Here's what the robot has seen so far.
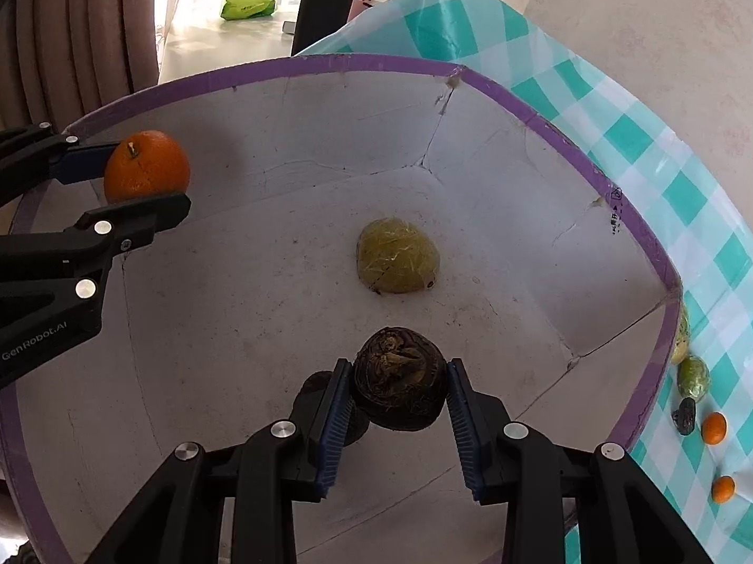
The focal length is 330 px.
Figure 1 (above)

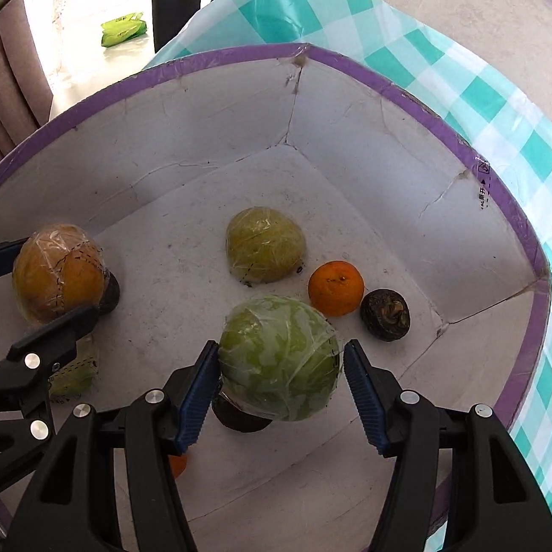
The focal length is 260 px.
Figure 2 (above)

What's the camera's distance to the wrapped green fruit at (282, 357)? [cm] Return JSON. {"value_cm": 9.7}
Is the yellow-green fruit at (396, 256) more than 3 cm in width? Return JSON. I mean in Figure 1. {"value": true}
